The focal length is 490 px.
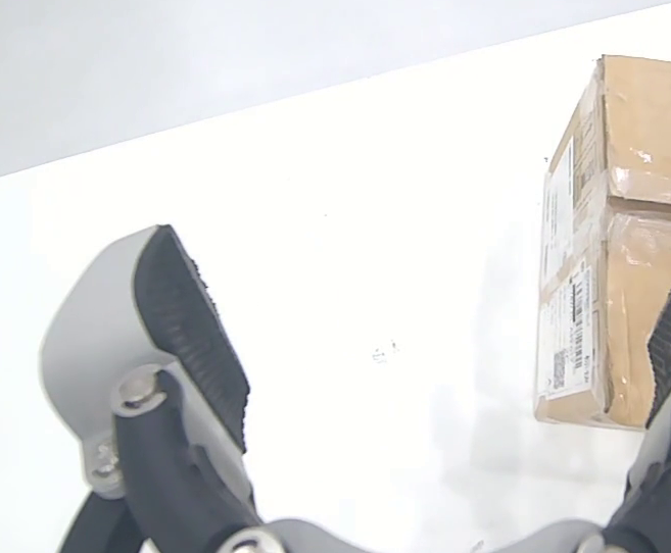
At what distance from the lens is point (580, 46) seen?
478mm

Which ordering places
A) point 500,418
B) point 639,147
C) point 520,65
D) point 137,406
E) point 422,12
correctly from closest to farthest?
point 137,406 < point 639,147 < point 500,418 < point 520,65 < point 422,12

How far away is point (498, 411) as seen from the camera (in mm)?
394

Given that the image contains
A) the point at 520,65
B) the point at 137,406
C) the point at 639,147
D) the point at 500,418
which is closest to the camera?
the point at 137,406

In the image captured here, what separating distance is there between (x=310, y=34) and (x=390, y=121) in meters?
0.938

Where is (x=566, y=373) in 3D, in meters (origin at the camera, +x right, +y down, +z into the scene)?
(0.146, 0.063, 0.295)

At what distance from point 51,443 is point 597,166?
0.469 m

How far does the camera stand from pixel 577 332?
28.0cm

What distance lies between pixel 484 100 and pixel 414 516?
390 millimetres

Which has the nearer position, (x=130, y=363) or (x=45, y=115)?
(x=130, y=363)

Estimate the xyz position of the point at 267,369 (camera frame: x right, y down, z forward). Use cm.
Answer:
(-5.6, 7.8, 43.4)

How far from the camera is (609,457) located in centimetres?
36.8

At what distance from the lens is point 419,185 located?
18.15 inches

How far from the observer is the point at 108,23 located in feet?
4.487

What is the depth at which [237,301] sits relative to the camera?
1.494 ft

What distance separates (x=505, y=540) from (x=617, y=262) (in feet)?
0.803

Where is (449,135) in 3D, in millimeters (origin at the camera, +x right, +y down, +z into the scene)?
(113, -141, 471)

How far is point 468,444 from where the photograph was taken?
392 mm

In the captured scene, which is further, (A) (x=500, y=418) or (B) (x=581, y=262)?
(A) (x=500, y=418)

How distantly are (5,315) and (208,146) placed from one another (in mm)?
232

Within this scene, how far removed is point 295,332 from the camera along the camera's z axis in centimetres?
44.0

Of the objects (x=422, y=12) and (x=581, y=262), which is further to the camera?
(x=422, y=12)

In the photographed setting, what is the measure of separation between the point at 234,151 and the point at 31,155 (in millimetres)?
1001
